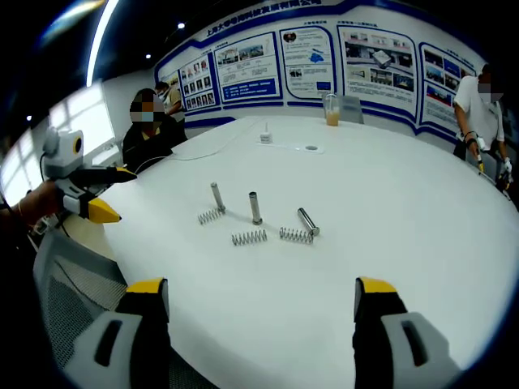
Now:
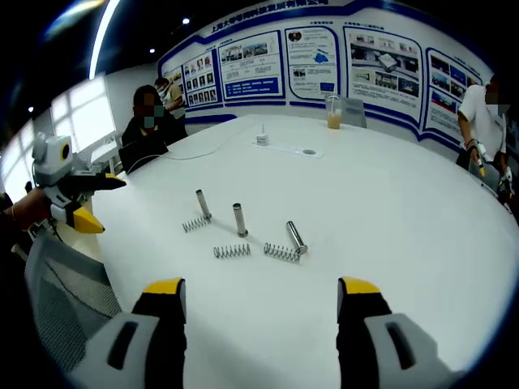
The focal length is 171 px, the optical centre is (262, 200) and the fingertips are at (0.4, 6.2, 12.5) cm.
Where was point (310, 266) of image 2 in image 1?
[323, 247]
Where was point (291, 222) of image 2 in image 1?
[302, 209]
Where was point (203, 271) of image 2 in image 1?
[220, 259]
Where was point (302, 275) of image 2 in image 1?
[316, 257]
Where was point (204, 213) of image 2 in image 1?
[219, 206]
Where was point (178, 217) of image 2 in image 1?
[192, 211]
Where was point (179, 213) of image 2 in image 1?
[193, 207]
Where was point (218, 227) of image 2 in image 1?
[233, 218]
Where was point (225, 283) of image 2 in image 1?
[244, 267]
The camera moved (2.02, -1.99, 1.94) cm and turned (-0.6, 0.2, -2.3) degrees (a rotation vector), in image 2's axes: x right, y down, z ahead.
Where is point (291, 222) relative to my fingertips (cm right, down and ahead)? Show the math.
In image 1: (302, 209)
Lens distortion: small
Corrected for the turn = (302, 209) rotated by (0.6, -0.2, 2.3) degrees = (301, 209)
Parallax in y = 209 - 222 = -13 px
Pixels from centre = 209 - 200 = 9 px
Depth = (focal length * move down - pixels from centre * move ahead) / parallax = (171 * (-1.99) - 9 * 1.94) / (-13) = (-340.29 - 17.46) / (-13) = -357.75 / (-13) = 27.5 cm
Right of the camera = (x - centre x) * depth / focal length = (291 - 262) * 27.5 / 171 = 4.7 cm
Down from the camera = (y - centre y) * depth / focal length = (222 - 200) * 27.5 / 171 = 3.5 cm
Offset = (right, down, depth) - fingertips = (4.7, 3.5, 27.5) - (0.4, 6.2, 12.5) = (4.3, -2.7, 15.0) cm
If I closed now, would that point be between the fingertips? no
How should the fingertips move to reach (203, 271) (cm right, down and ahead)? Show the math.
In image 1: (220, 259)
Lens distortion: too large to triangulate
Depth by eye ~ 21.3 cm
Right of the camera ~ -8.3 cm
Down from the camera ~ 10.0 cm
Offset = (right, down, depth) - fingertips = (-8.3, 10.0, 21.3) - (0.4, 6.2, 12.5) = (-8.7, 3.8, 8.8) cm
If I closed now, would that point be between the fingertips? no
